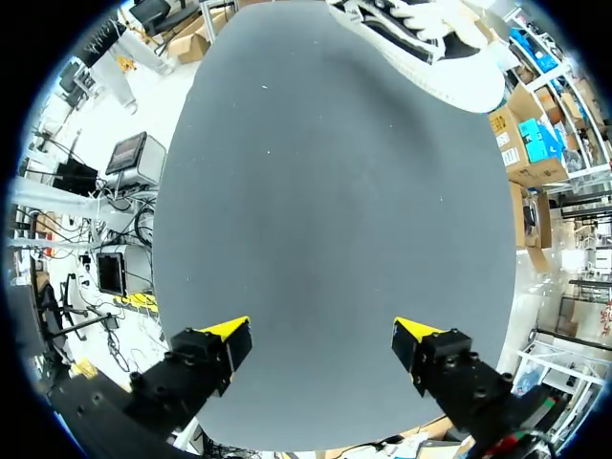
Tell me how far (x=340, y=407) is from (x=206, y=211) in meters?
0.344

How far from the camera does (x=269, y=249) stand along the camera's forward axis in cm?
23.1

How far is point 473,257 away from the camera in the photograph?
0.273 metres

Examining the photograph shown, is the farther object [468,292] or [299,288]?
[468,292]

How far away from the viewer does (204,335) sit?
70 millimetres

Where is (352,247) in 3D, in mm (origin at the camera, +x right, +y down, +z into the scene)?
(41, 4, 243)

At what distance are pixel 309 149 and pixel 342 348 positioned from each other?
264 mm

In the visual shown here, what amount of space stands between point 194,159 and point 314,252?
211 mm

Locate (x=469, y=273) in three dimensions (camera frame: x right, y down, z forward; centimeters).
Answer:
(25.9, 5.0, 27.0)

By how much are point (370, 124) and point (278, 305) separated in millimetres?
282

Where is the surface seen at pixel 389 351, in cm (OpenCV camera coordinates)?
(10.2, 15.5, 24.7)

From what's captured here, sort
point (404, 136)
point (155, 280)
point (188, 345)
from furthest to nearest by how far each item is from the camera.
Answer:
point (404, 136) → point (155, 280) → point (188, 345)

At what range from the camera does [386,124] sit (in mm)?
259

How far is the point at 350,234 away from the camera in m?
0.244

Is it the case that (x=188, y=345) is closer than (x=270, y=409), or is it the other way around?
(x=188, y=345)

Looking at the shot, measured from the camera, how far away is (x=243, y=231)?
228 millimetres

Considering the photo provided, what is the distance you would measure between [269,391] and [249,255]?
0.196 metres

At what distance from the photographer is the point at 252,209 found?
0.230 meters

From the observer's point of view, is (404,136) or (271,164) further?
(404,136)

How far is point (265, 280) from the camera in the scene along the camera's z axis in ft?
0.751

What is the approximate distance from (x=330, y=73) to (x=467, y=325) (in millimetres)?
506

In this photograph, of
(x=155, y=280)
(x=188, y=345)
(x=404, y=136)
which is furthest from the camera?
(x=404, y=136)

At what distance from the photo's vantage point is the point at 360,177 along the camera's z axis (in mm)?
249
